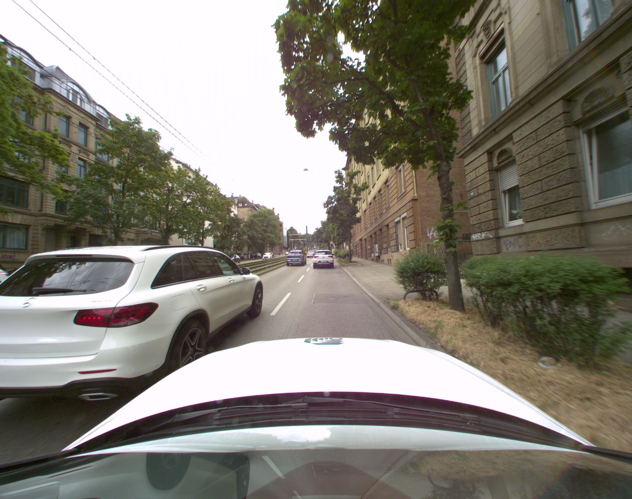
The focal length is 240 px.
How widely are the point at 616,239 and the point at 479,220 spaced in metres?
3.61

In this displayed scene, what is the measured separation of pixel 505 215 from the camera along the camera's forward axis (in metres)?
7.22

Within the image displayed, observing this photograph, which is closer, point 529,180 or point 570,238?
point 570,238

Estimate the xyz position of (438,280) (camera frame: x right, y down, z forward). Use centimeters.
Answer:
(265, 72, 530)

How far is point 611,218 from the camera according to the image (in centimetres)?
437

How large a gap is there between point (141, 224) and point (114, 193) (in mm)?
4150

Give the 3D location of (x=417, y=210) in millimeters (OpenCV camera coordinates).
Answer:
(5158, -1980, 12592)

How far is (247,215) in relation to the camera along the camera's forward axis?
254 feet

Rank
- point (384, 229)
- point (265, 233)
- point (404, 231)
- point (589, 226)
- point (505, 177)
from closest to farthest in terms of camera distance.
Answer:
point (589, 226)
point (505, 177)
point (404, 231)
point (384, 229)
point (265, 233)

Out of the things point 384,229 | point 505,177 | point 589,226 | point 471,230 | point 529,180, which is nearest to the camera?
point 589,226

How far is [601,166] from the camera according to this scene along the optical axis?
4863 millimetres

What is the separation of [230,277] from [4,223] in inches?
1005

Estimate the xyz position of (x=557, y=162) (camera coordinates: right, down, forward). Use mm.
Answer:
(5231, -1870, 5228)

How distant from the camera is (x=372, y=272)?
45.7ft

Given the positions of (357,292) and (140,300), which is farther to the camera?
(357,292)

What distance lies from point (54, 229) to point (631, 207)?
109 ft

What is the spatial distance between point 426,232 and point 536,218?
718 centimetres

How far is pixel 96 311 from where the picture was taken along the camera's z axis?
5.87ft

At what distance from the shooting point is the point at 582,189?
4.93 m

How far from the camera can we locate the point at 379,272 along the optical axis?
13.8 m

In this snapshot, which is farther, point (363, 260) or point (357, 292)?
point (363, 260)

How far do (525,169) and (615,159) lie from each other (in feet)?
5.07

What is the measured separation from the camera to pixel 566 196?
503 cm
